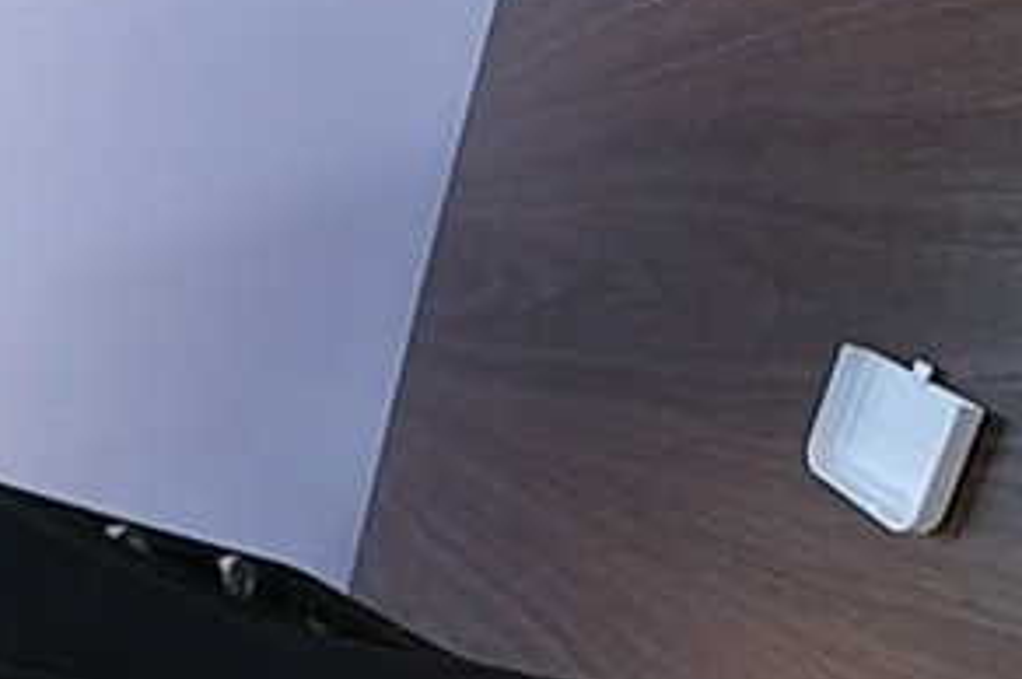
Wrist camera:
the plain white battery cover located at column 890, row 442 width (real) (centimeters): 4.0
